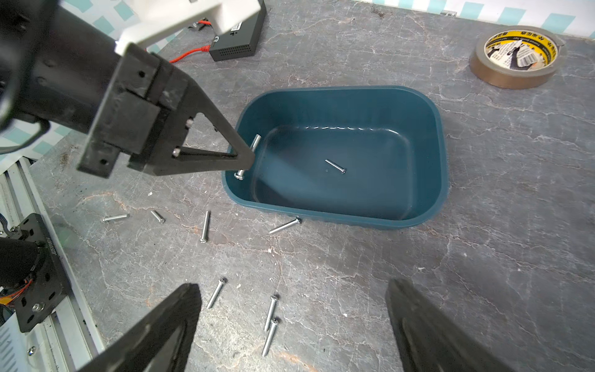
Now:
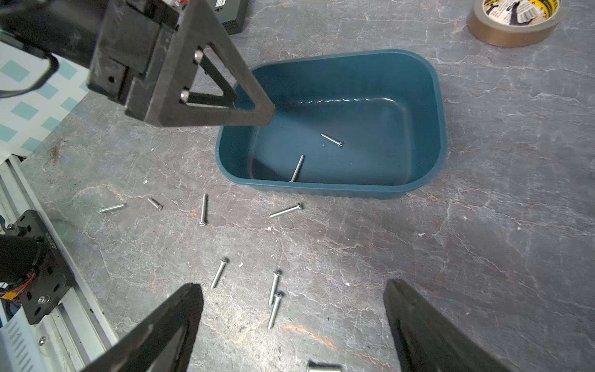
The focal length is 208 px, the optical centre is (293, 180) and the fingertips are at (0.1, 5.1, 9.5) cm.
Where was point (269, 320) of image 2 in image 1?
[263, 347]
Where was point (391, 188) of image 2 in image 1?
[392, 222]
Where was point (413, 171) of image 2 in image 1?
[414, 205]
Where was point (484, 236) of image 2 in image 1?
[484, 275]
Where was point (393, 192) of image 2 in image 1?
[394, 227]
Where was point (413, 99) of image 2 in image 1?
[416, 133]
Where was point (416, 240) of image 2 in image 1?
[415, 274]
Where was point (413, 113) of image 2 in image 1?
[416, 147]
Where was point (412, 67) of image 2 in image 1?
[414, 104]
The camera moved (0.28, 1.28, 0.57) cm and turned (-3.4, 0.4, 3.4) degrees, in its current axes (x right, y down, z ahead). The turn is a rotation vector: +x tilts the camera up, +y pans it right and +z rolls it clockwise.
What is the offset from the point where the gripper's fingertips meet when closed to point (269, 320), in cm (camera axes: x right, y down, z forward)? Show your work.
Same point in image 1: (263, 347)
Lens distortion: small
Corrected for the turn = (263, 347) rotated by (3.4, -0.4, -3.4) degrees = (272, 329)
Disparity in y = 329 − 320 = 9 px, too small to triangulate
Depth ≈ 23.5 cm
Right of the camera ≈ -2.7 cm
Down from the camera ≈ 14.8 cm
Offset = (right, down, depth) − fingertips = (-2.7, 14.8, 23.5) − (0.1, 5.1, 9.5) = (-2.8, 9.7, 14.0) cm
Between the fingers? no
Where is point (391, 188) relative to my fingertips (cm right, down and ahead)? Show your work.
Same point in image 1: (392, 222)
Lens distortion: small, but non-square pixels can throw off triangulation
Depth ≈ 18.8 cm
Right of the camera = (x − centre x) × depth ÷ focal length = (391 − 293) × 18.8 ÷ 208 = 8.9 cm
Down from the camera = (y − centre y) × depth ÷ focal length = (188 − 180) × 18.8 ÷ 208 = 0.7 cm
Offset = (right, down, depth) − fingertips = (8.9, 0.7, 18.8) − (0.1, 5.1, 9.5) = (8.8, -4.4, 9.3) cm
Between the fingers? no
